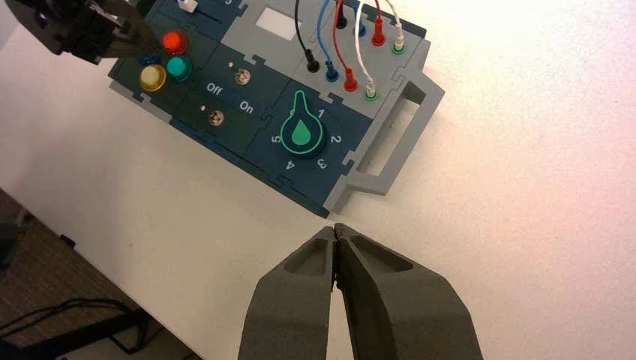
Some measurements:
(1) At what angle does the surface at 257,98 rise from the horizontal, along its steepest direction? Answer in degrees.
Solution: 0 degrees
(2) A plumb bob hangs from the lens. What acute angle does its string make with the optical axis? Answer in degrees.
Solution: 13 degrees
